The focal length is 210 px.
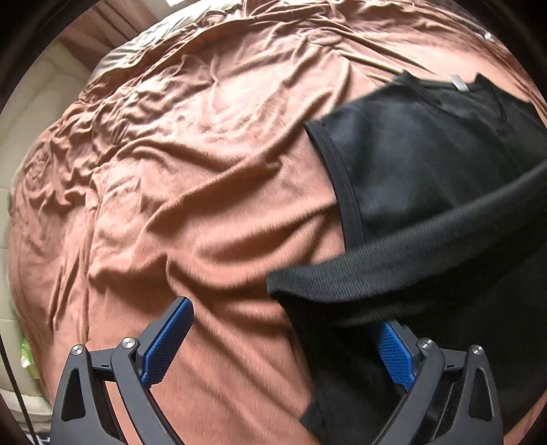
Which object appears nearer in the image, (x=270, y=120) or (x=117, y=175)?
(x=270, y=120)

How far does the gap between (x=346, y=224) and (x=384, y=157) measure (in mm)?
58

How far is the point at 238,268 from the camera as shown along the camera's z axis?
124mm

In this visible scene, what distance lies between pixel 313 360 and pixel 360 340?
0.089 feet

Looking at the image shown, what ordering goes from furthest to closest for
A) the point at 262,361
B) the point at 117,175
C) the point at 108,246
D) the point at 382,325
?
the point at 117,175 > the point at 108,246 > the point at 262,361 > the point at 382,325

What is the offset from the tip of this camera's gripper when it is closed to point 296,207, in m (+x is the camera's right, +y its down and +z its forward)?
(0.013, -0.053, 0.000)

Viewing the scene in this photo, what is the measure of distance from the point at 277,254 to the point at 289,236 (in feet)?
0.045

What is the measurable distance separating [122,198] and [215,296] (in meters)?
0.188

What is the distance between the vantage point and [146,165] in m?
0.205

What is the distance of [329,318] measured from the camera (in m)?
0.099

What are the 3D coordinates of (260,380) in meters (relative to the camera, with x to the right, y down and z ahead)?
(-0.008, 0.083, 0.101)

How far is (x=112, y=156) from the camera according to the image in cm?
26.6

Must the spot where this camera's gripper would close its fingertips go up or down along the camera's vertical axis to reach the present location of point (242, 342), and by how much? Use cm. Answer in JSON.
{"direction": "down", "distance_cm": 2.7}

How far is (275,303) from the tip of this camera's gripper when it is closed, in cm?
1.7

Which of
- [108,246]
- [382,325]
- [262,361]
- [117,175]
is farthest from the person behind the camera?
[117,175]

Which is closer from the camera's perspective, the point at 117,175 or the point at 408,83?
the point at 408,83

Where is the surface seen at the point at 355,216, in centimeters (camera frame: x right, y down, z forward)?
(4.6, -1.2, 11.3)

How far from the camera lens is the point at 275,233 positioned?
128 mm

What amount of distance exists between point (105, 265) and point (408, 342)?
244 mm

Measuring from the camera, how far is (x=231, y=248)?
13.2 centimetres

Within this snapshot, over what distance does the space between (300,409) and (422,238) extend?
112 mm

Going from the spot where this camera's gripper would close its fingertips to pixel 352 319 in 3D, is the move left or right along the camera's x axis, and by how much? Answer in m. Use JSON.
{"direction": "right", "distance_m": 0.039}

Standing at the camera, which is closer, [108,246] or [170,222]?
[170,222]

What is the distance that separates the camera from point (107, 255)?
0.179 metres

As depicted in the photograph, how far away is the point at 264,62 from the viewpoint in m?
0.217

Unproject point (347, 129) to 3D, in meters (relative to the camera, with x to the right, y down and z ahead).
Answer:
(0.054, -0.081, 0.137)

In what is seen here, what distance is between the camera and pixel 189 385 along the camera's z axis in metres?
0.113
